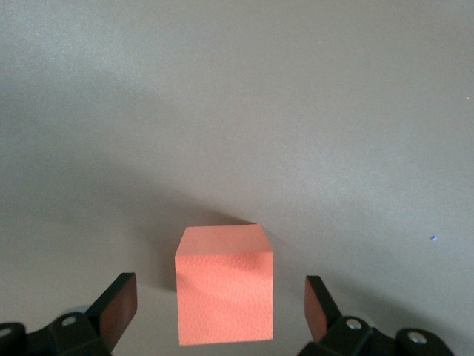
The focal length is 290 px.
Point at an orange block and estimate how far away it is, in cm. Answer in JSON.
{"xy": [223, 262], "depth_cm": 17.4}
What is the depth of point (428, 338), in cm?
9.4
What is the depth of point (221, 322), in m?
0.180
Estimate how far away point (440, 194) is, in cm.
24.5
